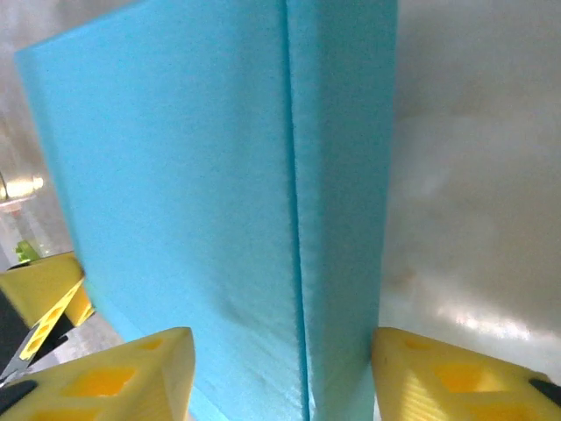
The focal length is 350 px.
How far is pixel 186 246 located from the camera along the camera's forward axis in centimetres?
11.1

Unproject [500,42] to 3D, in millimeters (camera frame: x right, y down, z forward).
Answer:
(48, -37, 74)

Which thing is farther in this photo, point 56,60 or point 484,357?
point 56,60

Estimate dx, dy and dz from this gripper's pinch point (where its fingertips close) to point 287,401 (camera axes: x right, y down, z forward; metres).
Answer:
(0.001, 0.017, 0.003)

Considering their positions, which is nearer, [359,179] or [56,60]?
[359,179]

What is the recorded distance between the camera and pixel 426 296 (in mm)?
107

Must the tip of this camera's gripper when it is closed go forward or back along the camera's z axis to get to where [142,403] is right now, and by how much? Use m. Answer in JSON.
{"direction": "back", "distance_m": 0.032}

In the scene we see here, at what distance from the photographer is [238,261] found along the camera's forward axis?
0.092m

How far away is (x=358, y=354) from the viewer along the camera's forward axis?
91 millimetres

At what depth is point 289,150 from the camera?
0.068 meters

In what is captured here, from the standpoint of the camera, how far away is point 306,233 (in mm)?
72

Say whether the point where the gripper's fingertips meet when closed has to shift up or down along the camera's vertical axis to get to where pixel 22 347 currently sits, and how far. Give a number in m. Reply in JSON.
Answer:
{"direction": "down", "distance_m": 0.039}

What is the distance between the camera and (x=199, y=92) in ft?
0.271

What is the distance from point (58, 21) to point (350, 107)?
207 millimetres

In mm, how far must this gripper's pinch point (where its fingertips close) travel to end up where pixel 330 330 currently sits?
19

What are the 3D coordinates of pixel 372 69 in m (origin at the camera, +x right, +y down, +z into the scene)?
(0.018, -0.029, 0.069)

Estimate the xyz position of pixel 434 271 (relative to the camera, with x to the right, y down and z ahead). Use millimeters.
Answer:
(46, 17, 102)

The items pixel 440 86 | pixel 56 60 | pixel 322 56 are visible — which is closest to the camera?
pixel 322 56

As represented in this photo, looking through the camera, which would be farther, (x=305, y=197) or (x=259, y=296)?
(x=259, y=296)

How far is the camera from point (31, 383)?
63 millimetres

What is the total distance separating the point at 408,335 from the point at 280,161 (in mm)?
53

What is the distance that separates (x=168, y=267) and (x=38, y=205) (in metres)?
0.310

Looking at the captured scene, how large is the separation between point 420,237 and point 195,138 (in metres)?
0.069

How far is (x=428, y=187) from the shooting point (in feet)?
0.311

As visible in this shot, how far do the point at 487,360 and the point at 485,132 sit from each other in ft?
0.169

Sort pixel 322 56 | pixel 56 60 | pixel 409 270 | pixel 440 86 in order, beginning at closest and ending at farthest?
pixel 322 56 < pixel 440 86 < pixel 409 270 < pixel 56 60

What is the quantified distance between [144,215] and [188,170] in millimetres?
42
